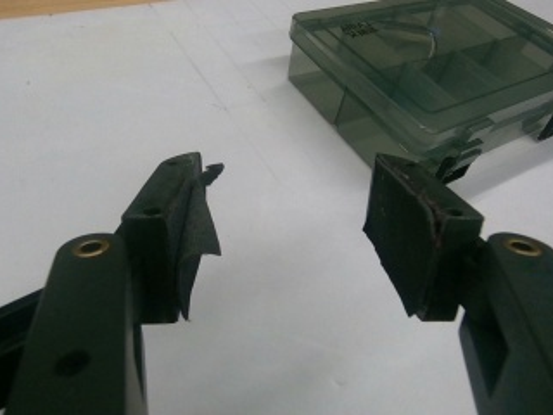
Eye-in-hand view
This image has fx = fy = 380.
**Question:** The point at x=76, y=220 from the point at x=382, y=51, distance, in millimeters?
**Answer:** 210 millimetres.

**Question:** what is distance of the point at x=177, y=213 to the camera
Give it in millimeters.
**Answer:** 86 millimetres.

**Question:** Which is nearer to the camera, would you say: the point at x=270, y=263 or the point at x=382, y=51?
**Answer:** The point at x=270, y=263.

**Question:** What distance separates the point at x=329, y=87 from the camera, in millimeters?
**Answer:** 247 millimetres.

